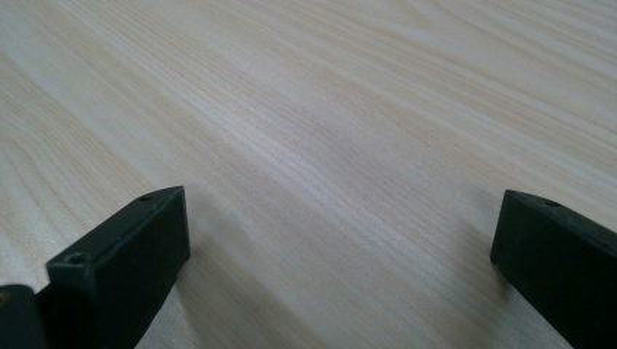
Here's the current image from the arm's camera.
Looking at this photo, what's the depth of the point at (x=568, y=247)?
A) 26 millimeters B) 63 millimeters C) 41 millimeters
B)
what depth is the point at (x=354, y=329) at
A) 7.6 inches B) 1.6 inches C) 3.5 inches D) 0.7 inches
C)
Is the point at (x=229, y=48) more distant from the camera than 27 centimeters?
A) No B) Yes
A)
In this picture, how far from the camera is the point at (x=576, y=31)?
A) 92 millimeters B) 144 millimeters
B)
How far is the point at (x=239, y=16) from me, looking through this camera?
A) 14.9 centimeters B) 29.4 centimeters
A)
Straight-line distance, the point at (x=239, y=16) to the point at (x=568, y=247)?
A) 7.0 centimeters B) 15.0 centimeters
B)
